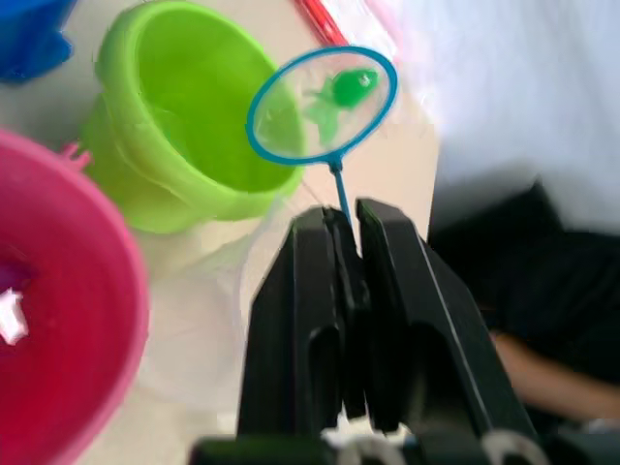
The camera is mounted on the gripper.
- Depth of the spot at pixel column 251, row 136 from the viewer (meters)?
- roughly 0.182 m
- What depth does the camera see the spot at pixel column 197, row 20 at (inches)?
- roughly 7.8 in
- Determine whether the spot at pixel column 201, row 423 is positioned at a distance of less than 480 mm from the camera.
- yes
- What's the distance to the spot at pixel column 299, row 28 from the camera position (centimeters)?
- roughly 46.6 cm
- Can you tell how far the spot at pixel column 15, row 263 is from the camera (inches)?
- roughly 6.7 in
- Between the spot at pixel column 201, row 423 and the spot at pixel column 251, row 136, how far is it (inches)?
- roughly 6.7 in
